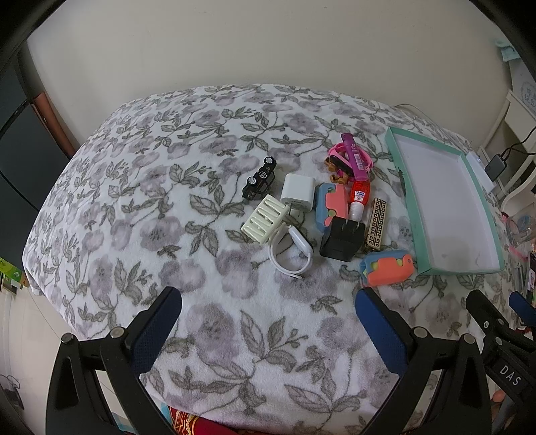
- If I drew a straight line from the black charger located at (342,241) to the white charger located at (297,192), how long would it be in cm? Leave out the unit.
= 8.9
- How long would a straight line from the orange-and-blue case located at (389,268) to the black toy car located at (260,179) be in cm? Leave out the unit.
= 19.9
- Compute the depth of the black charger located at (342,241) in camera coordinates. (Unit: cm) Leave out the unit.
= 20.4
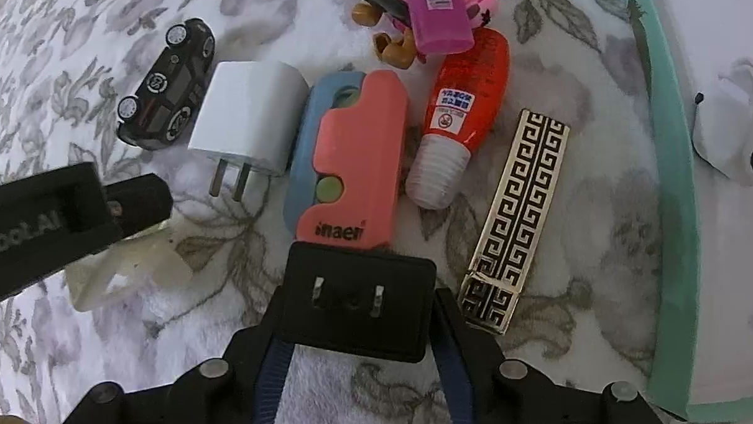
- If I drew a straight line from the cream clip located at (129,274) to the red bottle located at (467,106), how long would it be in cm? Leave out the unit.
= 14.3
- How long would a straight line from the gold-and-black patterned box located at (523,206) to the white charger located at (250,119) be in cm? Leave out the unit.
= 10.7
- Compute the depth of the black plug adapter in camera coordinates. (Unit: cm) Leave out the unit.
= 8.9
